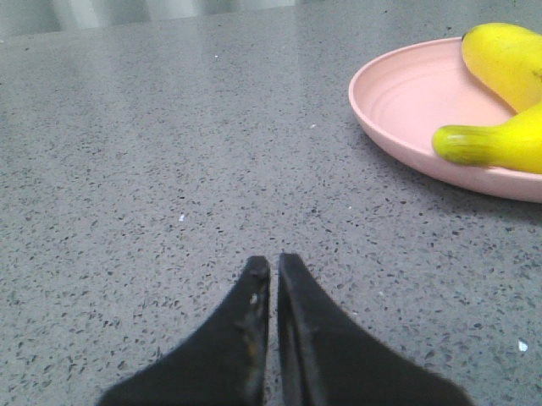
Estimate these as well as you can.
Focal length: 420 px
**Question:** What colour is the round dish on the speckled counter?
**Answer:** Pink

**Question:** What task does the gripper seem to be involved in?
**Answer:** It seems to be handling yellow food-like items on a dish.

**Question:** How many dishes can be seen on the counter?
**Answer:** One

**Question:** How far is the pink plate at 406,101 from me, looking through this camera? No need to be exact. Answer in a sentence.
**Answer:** The photo places the pink plate at 406,101 at a depth of 30 cm.

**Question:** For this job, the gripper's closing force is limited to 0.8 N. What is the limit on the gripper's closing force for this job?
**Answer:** 0.8 N

